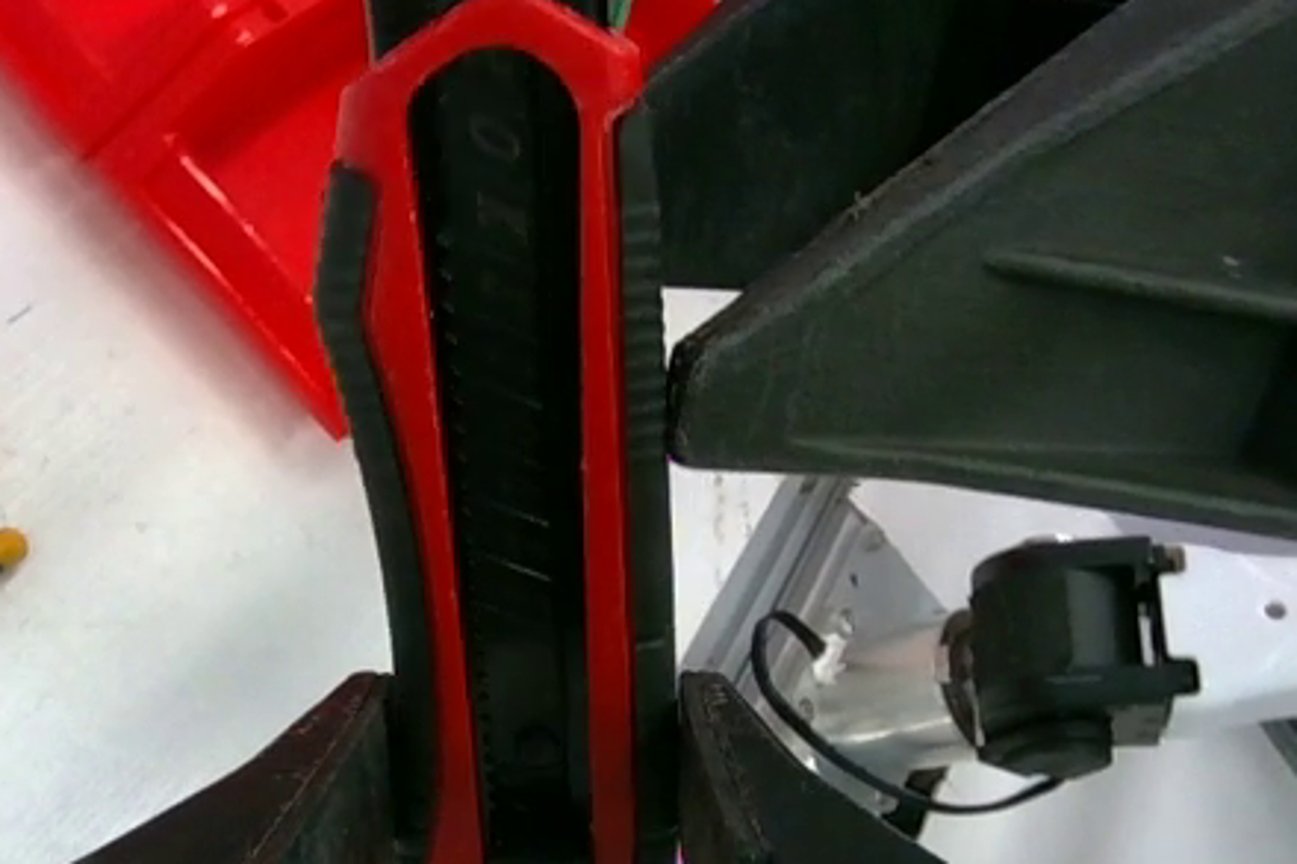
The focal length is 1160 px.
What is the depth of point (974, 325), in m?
0.116
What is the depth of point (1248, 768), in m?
0.831
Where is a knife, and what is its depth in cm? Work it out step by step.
Pixel: (508, 529)
Endpoints: (357, 458), (663, 447)
Apparent size = sqrt((663 - 357)**2 + (458 - 447)**2) = 306 px
Physical size ~ 3.1 cm
Distance from the camera = focal length * physical size / apparent size = 1160 * 3.1 / 306 = 11.8 cm
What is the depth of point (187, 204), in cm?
36.7
